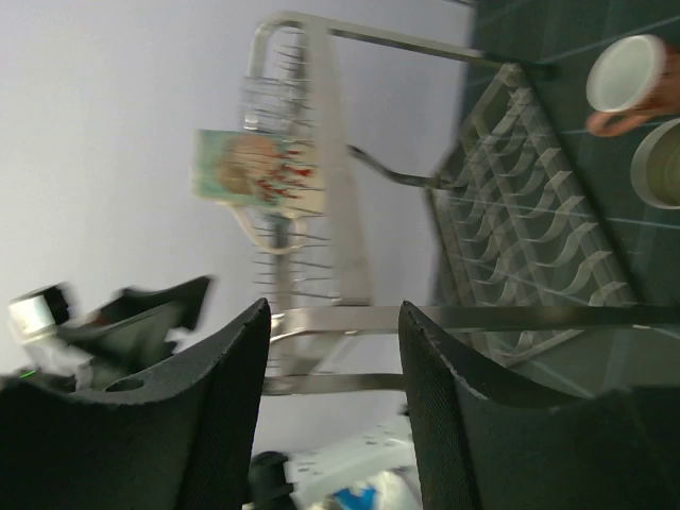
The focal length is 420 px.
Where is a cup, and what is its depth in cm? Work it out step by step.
Position in the image: (655, 167)
Opposite edges: (655, 130), (655, 206)
Size in pixels = 206 - 130 = 76 px
True size: about 7.2 cm
Distance from the camera = focal length * true size / size in pixels = 420 * 7.2 / 76 = 39.8 cm
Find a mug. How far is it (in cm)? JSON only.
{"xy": [633, 79], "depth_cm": 38.8}
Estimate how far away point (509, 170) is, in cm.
61.4
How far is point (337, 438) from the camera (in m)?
0.943
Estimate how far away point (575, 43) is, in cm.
55.9
